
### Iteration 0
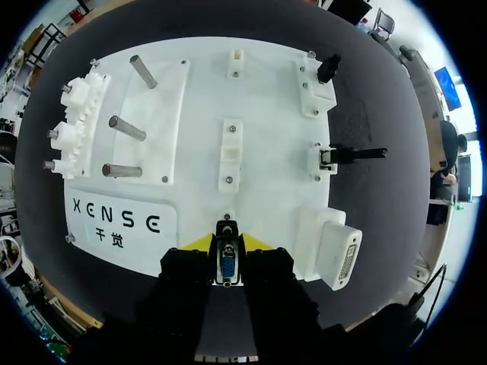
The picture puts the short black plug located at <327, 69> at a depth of ninety-two millimetres.

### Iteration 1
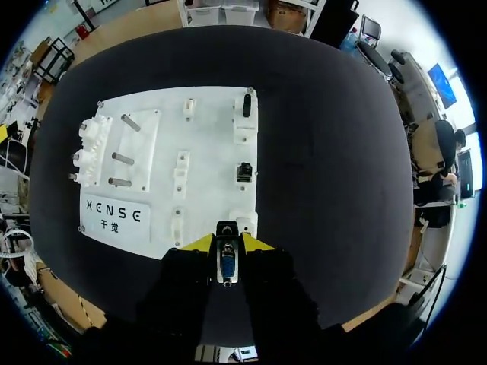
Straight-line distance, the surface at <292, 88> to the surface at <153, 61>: two hundred seventy-four millimetres.
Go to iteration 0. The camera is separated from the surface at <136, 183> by one hundred twenty-one millimetres.
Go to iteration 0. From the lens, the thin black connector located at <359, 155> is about seventy-nine millimetres away.
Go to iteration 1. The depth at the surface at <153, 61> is two hundred twenty-nine millimetres.
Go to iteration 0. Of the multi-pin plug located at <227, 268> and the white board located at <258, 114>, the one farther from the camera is the white board.
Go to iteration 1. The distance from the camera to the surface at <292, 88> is two hundred twenty-nine millimetres.
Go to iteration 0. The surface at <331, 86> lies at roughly one hundred thirteen millimetres from the camera.
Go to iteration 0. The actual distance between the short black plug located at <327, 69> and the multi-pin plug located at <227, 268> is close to one hundred sixty millimetres.
